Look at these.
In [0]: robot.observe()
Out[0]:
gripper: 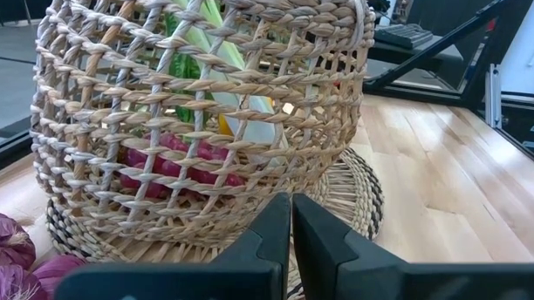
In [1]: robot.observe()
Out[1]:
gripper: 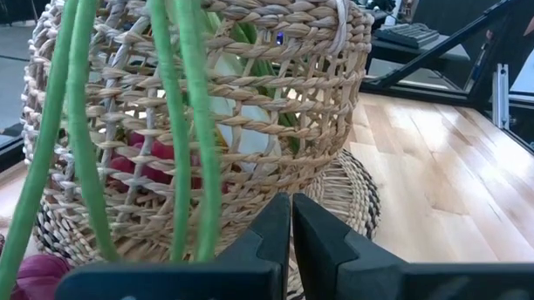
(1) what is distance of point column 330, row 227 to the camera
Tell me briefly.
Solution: Depth: 2.9 inches.
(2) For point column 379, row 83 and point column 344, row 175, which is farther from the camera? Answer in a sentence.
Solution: Point column 379, row 83 lies farther out.
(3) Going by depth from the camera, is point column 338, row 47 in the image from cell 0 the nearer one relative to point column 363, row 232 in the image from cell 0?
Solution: Yes.
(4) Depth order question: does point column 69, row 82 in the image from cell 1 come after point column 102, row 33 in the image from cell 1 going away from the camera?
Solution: No.
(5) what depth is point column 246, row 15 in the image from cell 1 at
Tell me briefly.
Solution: 5.5 inches.
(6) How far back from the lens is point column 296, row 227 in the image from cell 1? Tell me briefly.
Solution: 3.5 inches or so.
